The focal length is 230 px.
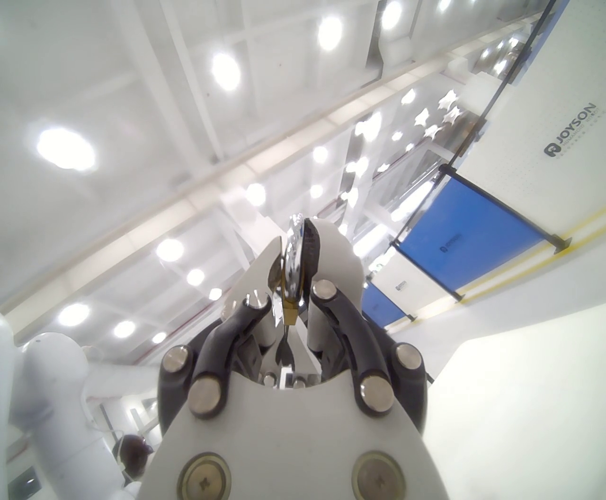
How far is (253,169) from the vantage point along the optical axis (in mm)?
2871

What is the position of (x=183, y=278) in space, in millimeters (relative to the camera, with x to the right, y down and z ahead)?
(-1842, 610, 3765)

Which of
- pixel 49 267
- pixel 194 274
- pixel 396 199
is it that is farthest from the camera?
pixel 396 199

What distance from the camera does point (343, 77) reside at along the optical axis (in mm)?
3361

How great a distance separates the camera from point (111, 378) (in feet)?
11.36

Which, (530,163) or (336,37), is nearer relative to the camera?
(530,163)

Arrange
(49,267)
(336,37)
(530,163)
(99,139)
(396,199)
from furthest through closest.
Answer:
(396,199) > (336,37) > (49,267) > (99,139) > (530,163)

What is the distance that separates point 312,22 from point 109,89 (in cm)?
233.2

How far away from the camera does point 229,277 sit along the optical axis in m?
4.50

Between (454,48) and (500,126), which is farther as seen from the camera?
(454,48)

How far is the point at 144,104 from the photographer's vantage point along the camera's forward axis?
212.7cm

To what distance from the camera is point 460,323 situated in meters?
2.36

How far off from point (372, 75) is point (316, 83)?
1.27 meters

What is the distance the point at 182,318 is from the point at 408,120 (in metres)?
6.03

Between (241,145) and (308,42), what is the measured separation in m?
1.51

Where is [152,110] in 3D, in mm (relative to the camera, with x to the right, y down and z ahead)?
(-1408, -1296, 2199)

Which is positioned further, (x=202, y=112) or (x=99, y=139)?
(x=202, y=112)

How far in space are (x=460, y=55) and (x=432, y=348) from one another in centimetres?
507.4

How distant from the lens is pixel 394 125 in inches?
170.71

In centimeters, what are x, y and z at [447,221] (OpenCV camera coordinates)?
(166.4, -21.2, 241.2)

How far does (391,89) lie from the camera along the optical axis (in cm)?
347.5

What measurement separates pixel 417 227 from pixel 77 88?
3.63 m

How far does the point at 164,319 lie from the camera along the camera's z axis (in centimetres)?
413.1
